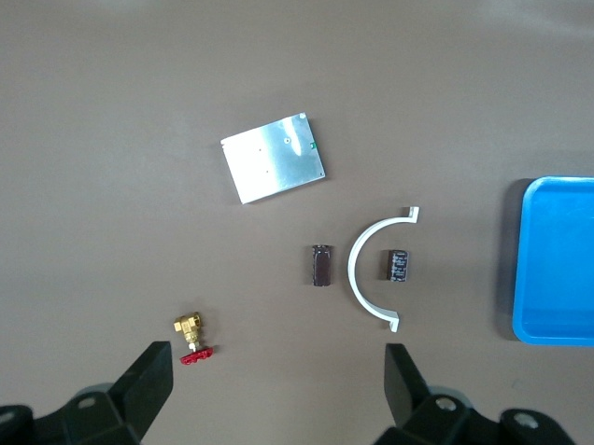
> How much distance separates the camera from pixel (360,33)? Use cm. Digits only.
54.9
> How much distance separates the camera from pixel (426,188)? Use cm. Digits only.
56.8
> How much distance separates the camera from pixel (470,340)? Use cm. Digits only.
58.9
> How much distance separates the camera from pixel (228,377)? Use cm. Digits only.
59.9
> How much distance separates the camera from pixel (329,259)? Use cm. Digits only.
56.0
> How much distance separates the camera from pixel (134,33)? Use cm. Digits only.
55.2
